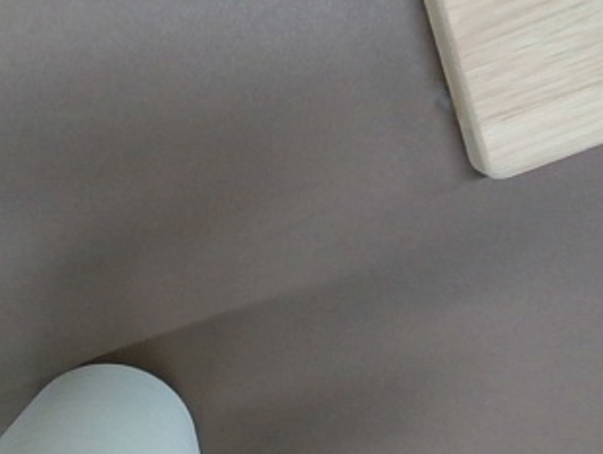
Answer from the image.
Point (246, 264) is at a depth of 235 mm.
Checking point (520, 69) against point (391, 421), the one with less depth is point (520, 69).
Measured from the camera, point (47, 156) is 220 mm away.
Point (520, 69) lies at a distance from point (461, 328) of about 84 mm.
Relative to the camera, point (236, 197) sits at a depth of 229 mm.
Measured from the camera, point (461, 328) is 248 mm away.
